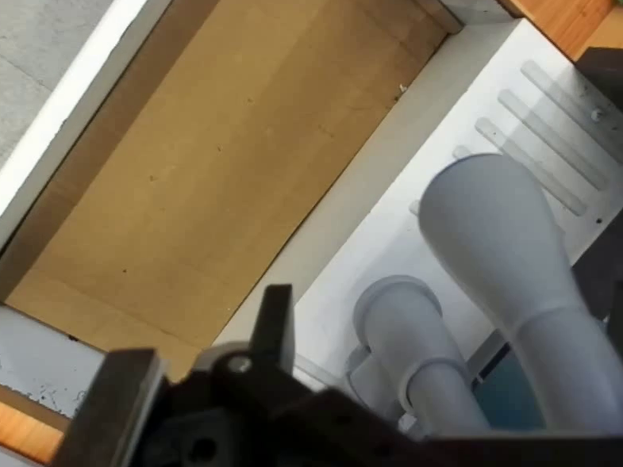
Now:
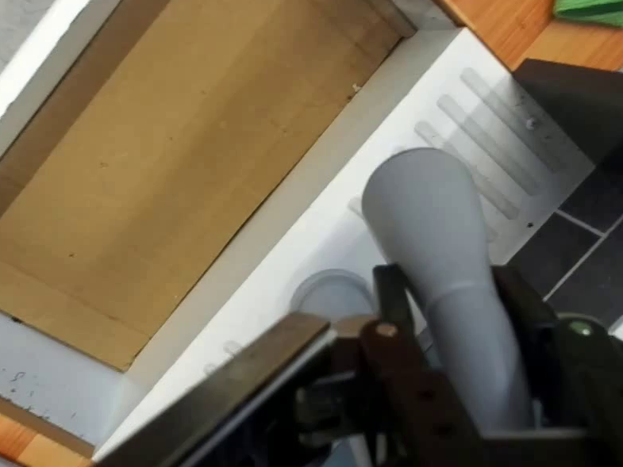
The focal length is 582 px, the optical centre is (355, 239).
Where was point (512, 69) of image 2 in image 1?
[574, 59]
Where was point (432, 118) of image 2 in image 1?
[493, 114]
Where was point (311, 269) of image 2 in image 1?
[374, 275]
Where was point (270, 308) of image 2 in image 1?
[332, 318]
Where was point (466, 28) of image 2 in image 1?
[524, 18]
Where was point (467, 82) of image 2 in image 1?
[527, 75]
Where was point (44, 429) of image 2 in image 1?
hidden
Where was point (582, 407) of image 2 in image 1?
on the gripper
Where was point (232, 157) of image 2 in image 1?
[280, 164]
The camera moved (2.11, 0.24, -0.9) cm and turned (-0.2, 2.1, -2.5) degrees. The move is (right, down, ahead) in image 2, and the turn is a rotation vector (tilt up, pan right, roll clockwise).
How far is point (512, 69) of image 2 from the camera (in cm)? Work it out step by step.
In image 1: (574, 59)
Lens distortion: small
Without the rotation = (574, 59) rotated by (0.2, -2.1, 2.5) degrees = (558, 68)
Shift in x = 558 - 512 = 46 px
Pixels from centre = 558 - 355 = 203 px
Depth = (focal length * move right - pixels from centre * move ahead) / shift = (582 * 2.11 - 203 * (-0.9)) / 46 = (1228.02 - (-182.7)) / 46 = 1410.72 / 46 = 30.7 cm
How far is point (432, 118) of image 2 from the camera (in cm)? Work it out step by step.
In image 1: (493, 114)
Lens distortion: small
Without the rotation = (493, 114) rotated by (0.2, -2.1, 2.5) degrees = (476, 119)
Shift in x = 476 - 432 = 44 px
Pixels from centre = 476 - 355 = 121 px
Depth = (focal length * move right - pixels from centre * move ahead) / shift = (582 * 2.11 - 121 * (-0.9)) / 44 = (1228.02 - (-108.9)) / 44 = 1336.92 / 44 = 30.4 cm
